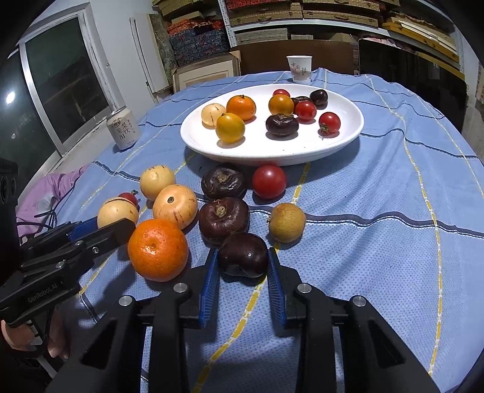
Fingers open to 0.053 meters. Is the red tomato near x=269, y=181 too wide for them? Yes or no?
Answer: No.
Is the small brownish fruit near x=286, y=223 narrower than 0.038 meters or not? Yes or no?
Answer: Yes.
Camera-relative depth: does the small brownish fruit near x=286, y=223 move closer or farther to get to the white paper cup?
Answer: Farther.
